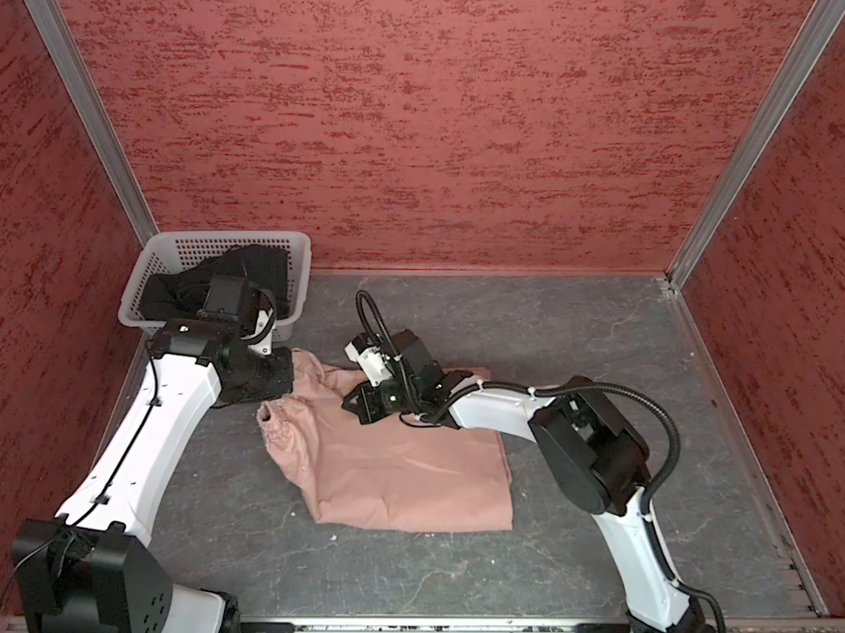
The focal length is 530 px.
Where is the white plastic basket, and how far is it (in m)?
(165, 253), 1.165 m
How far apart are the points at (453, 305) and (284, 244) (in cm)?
39.8
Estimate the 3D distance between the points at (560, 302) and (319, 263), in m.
0.561
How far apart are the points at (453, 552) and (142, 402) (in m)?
0.557
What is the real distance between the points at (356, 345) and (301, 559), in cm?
35.1
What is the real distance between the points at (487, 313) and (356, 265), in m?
0.335
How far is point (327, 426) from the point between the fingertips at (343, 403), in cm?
5.0
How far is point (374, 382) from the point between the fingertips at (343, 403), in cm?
10.9
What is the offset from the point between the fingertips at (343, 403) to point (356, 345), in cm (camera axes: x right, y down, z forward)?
2.8, -10.6, -5.2
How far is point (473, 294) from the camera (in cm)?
120.5
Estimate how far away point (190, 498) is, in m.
0.897
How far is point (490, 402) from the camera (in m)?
0.676
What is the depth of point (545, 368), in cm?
108.3
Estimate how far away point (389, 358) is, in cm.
81.6
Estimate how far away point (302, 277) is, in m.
1.090
